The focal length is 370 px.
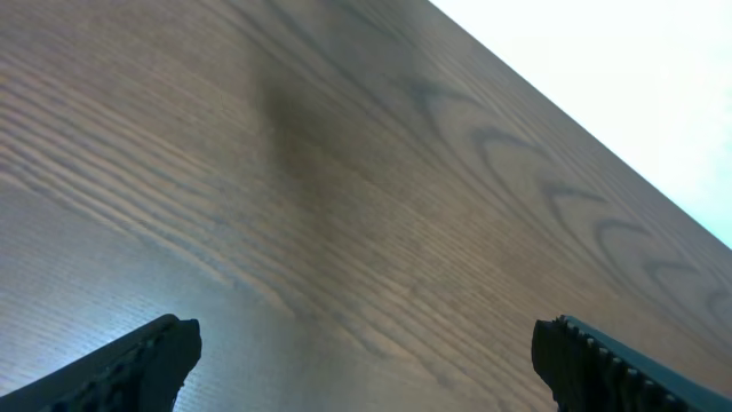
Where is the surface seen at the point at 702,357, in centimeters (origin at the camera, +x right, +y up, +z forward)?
(46.8, -21.2, 51.6)

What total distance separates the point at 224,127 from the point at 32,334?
20.5 cm

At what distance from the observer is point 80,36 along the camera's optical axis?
286 mm

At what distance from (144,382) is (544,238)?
0.43 m

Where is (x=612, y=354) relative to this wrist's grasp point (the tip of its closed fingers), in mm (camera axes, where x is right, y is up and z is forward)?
(49, 4, -22)

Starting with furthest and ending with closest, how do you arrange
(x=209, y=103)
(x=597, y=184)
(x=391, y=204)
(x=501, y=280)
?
(x=597, y=184) → (x=501, y=280) → (x=391, y=204) → (x=209, y=103)

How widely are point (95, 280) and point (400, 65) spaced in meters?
0.33

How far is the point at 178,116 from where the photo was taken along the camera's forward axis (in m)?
0.31

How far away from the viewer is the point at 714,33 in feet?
0.99

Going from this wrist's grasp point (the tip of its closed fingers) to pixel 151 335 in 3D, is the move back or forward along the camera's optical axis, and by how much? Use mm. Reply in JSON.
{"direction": "back", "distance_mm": 18}

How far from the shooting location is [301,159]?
0.34 metres

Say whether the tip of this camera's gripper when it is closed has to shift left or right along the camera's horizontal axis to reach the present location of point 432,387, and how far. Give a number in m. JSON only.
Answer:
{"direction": "right", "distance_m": 0.065}

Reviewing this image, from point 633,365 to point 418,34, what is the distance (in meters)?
0.39

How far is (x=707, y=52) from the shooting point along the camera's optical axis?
1.039ft

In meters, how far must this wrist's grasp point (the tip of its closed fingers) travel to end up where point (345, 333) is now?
0.26

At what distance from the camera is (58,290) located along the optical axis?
0.883 feet

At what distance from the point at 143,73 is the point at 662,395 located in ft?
1.18

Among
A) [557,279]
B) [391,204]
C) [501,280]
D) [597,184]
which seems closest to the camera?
[391,204]

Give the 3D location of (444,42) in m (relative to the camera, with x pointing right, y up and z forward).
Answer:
(0.082, 0.178, 0.403)

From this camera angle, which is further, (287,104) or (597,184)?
(597,184)

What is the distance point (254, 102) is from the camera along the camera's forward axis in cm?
32.8

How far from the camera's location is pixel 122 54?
0.967 feet

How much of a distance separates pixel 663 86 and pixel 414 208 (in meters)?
0.27

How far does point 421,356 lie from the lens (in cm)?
36.6

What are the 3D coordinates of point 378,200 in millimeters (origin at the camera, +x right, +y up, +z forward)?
(9, 6, 362)

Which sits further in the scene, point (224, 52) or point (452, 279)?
point (452, 279)

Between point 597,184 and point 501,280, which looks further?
point 597,184
